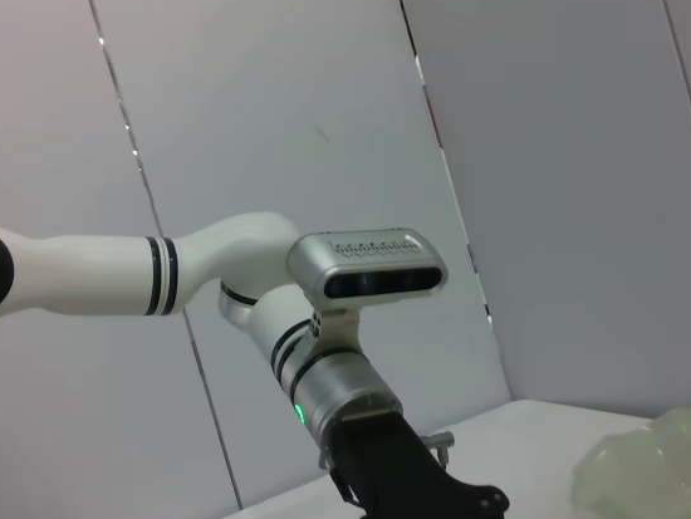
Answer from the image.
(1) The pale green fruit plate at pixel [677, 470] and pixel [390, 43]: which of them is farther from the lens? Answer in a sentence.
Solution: Pixel [390, 43] is more distant.
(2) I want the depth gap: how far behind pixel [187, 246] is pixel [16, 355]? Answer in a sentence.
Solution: My estimate is 10.2 in.
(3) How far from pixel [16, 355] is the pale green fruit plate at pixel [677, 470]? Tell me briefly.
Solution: Estimated: 26.8 in.
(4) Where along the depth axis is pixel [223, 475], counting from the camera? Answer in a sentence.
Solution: The camera is 36.8 in from pixel [223, 475].
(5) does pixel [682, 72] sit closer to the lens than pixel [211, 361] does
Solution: Yep
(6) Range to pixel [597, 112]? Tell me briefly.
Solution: 32.0 in, roughly.
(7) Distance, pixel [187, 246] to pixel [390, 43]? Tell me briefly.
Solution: roughly 23.0 in
